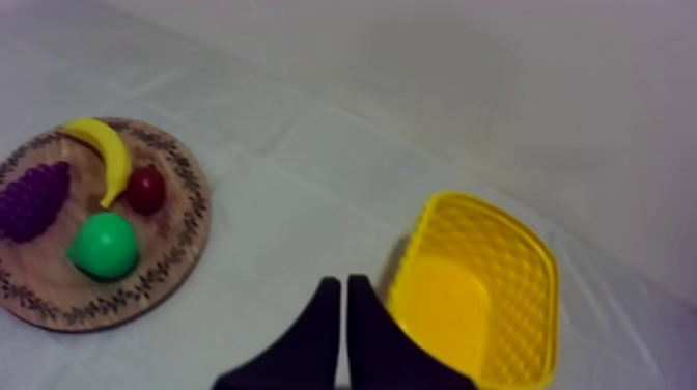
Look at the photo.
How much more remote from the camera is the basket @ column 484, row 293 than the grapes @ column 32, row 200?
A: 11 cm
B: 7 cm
A
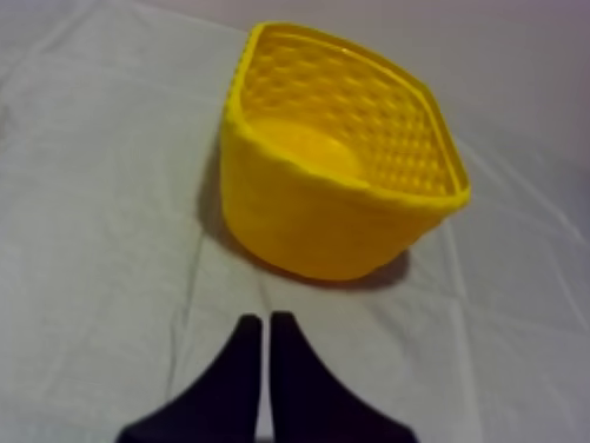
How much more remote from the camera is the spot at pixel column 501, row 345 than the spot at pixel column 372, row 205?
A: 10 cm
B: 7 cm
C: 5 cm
A
